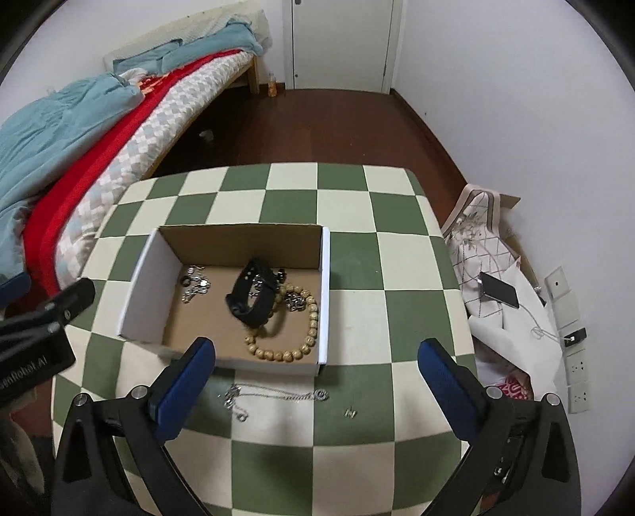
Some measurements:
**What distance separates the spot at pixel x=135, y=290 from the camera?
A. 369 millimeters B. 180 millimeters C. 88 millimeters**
B. 180 millimeters

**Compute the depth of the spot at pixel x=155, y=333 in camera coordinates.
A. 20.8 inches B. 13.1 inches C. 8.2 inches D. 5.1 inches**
C. 8.2 inches

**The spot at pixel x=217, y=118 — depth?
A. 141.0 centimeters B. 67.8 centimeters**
A. 141.0 centimeters

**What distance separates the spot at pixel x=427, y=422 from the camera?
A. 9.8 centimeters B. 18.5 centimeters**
B. 18.5 centimeters

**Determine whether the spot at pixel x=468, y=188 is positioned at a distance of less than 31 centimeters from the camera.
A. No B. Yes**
A. No

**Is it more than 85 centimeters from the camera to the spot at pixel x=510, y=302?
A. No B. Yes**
A. No

